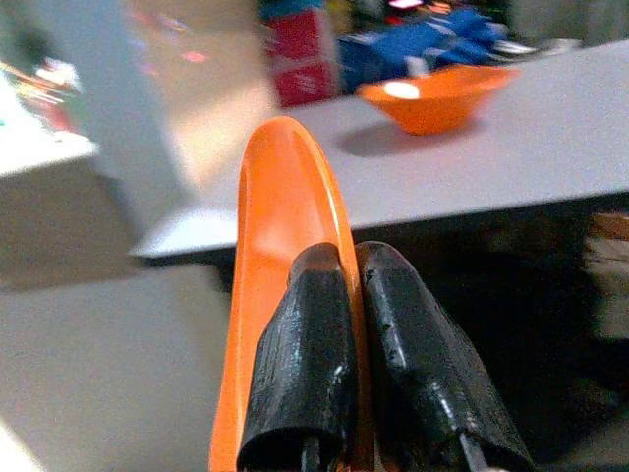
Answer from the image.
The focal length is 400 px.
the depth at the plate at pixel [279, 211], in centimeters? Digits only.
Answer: 18.8
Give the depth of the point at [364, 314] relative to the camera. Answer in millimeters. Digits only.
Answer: 74
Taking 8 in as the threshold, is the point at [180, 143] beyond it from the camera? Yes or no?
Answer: Yes
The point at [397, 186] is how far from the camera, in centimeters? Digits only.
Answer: 37.3
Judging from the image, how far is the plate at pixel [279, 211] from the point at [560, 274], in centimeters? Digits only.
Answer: 90.5
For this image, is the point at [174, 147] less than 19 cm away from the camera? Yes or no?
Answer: No
